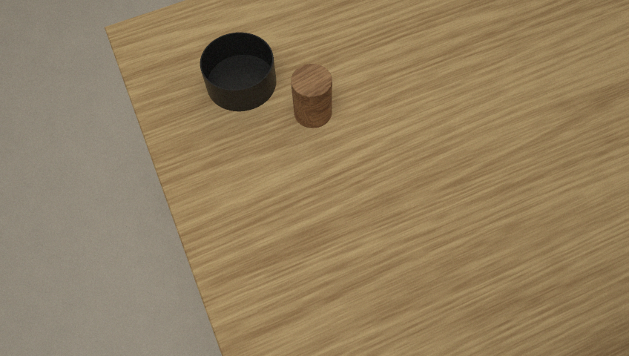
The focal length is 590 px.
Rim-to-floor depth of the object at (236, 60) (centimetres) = 5.3 centimeters
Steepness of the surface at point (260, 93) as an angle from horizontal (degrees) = 90 degrees
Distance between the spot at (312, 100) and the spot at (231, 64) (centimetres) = 20.0 centimeters
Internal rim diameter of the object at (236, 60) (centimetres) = 11.2 centimeters
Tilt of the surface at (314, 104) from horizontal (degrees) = 90 degrees
